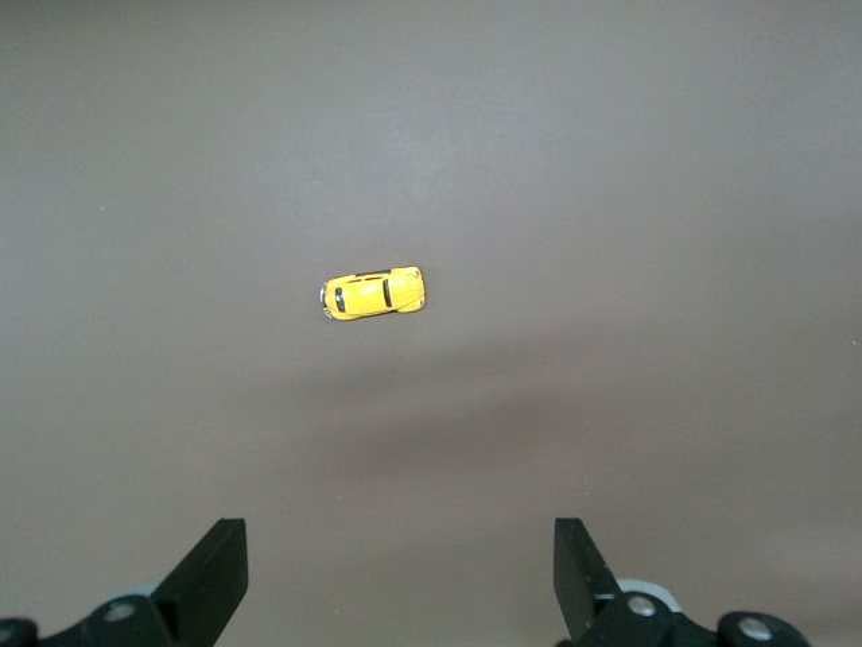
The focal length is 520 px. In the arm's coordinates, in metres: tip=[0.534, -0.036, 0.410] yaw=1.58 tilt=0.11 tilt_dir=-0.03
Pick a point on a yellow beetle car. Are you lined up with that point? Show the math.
Yellow beetle car: at (387, 290)
Going straight down, the gripper lands at: (427, 311)
Offset right in the picture ≈ -0.041 m
Offset up in the picture ≈ 0.027 m
Picture right, in the arm's axes = (cos(yaw), sin(yaw)) = (cos(1.58), sin(1.58)) = (-0.009, 1.000)
Picture up, in the arm's axes = (-sin(yaw), cos(yaw)) = (-1.000, -0.009)
Move = offset right · picture right + offset up · picture up = -0.041 · (-0.009, 1.000) + 0.027 · (-1.000, -0.009) = (-0.027, -0.041) m
Target = tip + move = (0.534, -0.036) + (-0.027, -0.041) = (0.507, -0.077) m
Distance to move = √((-0.027)² + (-0.041)²) = 0.049 m
Lined up (within 0.02 m)? 0.049 ≥ 0.02, so no
